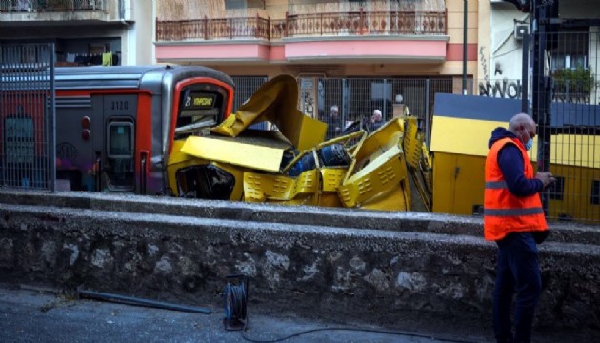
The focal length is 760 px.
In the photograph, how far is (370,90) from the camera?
1730cm

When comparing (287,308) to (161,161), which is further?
(161,161)

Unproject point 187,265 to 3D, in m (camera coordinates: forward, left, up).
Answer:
(6.19, 0.91, -0.76)

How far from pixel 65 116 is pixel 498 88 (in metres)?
9.48

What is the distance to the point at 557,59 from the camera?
630cm

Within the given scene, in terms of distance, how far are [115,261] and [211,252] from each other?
0.90 metres

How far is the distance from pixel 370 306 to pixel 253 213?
133 centimetres

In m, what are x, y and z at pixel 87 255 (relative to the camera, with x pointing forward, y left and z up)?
(6.52, 1.82, -0.72)

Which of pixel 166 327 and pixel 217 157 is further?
pixel 217 157

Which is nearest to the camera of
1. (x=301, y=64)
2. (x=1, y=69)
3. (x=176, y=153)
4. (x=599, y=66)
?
(x=599, y=66)

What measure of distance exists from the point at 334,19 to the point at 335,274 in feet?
59.7

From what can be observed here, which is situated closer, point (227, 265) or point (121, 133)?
point (227, 265)

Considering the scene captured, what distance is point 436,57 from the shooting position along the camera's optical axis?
895 inches

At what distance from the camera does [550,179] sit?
5059 millimetres

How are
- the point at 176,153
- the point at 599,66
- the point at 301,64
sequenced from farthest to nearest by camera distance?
the point at 301,64, the point at 176,153, the point at 599,66

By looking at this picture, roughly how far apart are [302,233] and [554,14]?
2.98 meters

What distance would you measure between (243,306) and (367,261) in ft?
3.25

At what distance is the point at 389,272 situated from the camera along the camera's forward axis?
573 centimetres

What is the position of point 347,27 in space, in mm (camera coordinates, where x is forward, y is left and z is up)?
(22969, -1418, 4341)

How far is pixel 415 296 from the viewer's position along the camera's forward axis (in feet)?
18.7

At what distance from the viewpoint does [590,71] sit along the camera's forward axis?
6148 mm

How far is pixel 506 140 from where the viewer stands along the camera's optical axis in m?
5.10

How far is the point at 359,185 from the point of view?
27.0 feet
